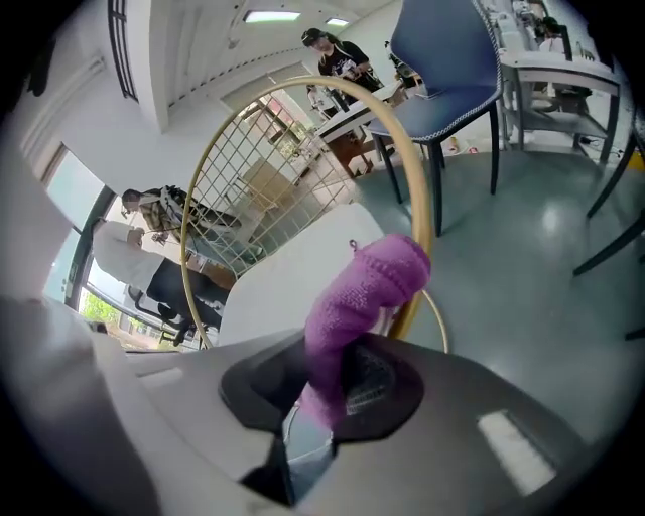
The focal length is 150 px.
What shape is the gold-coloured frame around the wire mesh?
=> It is a rounded, curved arch.
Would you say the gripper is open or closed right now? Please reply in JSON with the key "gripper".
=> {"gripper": "closed"}
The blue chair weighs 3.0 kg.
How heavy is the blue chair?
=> 3.0 kg
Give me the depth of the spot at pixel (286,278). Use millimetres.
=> 282mm.
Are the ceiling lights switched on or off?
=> The ceiling lights are switched on.
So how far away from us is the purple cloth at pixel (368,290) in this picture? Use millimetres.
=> Roughly 71mm.
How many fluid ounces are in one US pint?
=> 16 US fluid ounces
